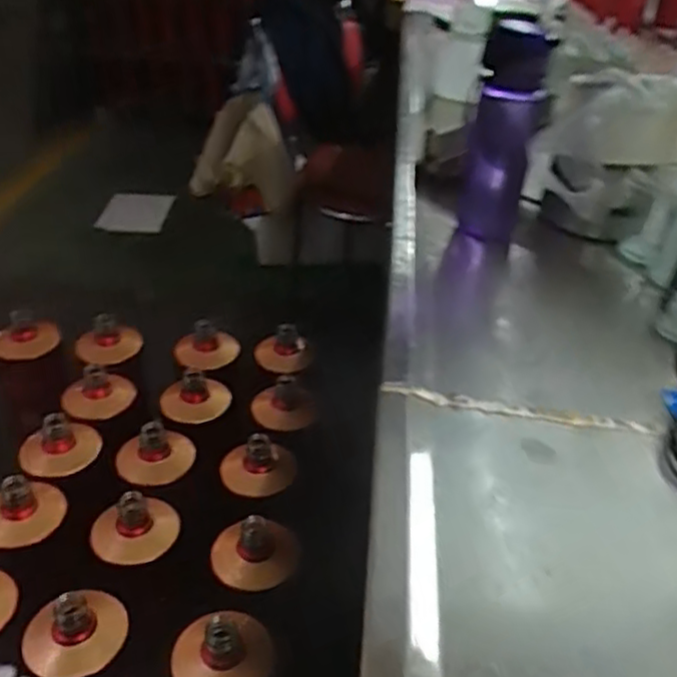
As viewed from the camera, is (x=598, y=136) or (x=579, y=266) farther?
(x=579, y=266)

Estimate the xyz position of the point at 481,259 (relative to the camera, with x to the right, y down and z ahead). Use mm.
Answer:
(165, -91, 811)

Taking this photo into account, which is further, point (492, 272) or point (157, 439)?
point (492, 272)

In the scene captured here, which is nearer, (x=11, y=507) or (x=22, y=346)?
(x=11, y=507)

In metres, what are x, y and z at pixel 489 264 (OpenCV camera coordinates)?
(0.173, -0.085, 0.809)

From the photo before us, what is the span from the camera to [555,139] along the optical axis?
0.861 meters

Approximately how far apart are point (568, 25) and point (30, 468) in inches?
73.64

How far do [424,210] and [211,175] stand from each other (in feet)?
2.454

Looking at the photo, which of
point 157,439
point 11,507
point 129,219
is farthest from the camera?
point 129,219

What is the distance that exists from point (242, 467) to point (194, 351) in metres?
0.206

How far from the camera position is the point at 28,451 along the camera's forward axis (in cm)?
74.0

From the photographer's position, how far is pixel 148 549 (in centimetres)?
64.1

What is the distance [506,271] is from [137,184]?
1.923m

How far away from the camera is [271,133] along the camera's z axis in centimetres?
144.6

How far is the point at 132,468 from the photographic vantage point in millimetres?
753

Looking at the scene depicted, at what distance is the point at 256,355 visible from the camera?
879mm

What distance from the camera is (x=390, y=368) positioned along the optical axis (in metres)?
0.593

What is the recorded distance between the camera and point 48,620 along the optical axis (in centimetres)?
55.6

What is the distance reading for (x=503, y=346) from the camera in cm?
70.9

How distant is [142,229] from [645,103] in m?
1.702

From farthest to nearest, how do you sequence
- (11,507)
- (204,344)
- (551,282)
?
(204,344), (551,282), (11,507)

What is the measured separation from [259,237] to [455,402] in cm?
136.4

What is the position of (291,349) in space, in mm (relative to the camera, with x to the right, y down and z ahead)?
(-58, 13, 874)
